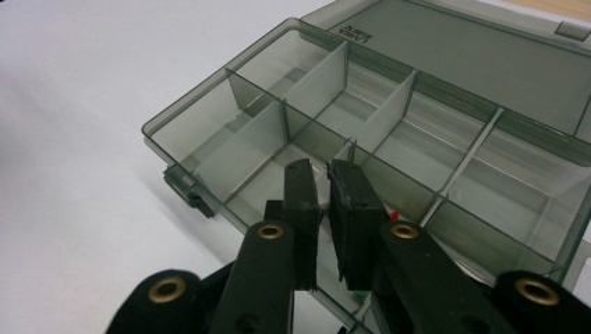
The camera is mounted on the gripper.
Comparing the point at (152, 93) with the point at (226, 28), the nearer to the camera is the point at (152, 93).
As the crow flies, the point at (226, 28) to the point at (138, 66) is 0.086 meters.
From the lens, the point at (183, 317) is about 0.051 meters away.
